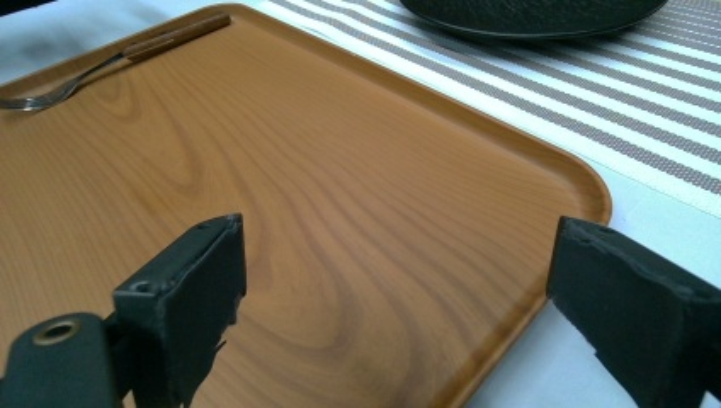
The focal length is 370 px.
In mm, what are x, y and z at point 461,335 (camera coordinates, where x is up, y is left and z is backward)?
(-50, -39, -140)

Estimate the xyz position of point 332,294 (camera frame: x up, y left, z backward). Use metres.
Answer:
(-0.038, 0.012, -0.156)

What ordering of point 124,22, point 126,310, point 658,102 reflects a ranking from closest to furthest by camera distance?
1. point 126,310
2. point 658,102
3. point 124,22

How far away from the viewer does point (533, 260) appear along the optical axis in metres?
0.157

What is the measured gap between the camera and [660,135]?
206mm

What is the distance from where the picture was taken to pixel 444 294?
0.151m

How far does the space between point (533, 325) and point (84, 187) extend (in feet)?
0.812

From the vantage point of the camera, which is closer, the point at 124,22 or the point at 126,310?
the point at 126,310

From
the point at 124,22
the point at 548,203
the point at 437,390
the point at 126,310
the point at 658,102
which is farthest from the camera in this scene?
the point at 124,22

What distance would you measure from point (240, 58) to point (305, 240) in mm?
197

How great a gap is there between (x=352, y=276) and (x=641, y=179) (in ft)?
0.509

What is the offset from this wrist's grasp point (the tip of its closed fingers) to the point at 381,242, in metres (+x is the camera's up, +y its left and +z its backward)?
(-0.011, -0.001, -0.059)

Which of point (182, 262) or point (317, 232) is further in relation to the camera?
point (317, 232)

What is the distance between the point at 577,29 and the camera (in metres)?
0.260

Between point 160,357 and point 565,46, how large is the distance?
0.318 metres

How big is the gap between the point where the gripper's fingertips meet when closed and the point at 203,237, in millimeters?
53

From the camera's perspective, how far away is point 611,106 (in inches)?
8.89

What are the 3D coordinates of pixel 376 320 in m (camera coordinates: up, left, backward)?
(-0.046, -0.007, -0.147)

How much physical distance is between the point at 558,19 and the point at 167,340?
33.5cm

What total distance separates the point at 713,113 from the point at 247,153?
0.898 feet

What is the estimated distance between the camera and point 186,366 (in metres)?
0.067

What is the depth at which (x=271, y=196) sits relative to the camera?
0.196 meters

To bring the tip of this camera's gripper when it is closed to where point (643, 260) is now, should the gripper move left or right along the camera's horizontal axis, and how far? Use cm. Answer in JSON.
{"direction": "right", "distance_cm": 4.5}

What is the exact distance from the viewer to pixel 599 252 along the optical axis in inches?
3.03

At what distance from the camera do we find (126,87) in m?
0.288

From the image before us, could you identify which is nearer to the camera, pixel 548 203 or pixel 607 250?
pixel 607 250

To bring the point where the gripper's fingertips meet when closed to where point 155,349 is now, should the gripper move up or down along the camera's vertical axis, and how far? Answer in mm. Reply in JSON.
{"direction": "down", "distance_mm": 18}
